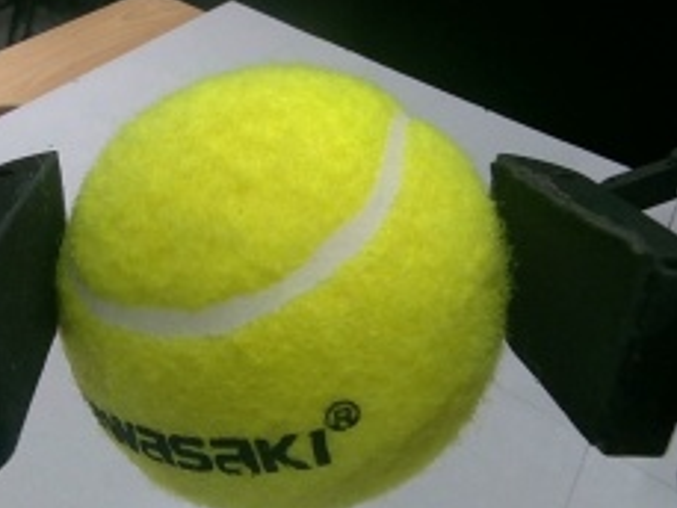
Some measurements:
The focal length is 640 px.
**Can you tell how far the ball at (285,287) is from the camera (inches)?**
Roughly 2.5 in.

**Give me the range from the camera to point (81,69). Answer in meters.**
Roughly 0.499 m.

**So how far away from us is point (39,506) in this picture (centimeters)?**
Roughly 23.2 cm.

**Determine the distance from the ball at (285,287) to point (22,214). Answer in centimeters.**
Roughly 4.1 cm.

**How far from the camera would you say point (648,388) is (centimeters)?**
Roughly 8.3 cm.

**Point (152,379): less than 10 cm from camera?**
Yes.

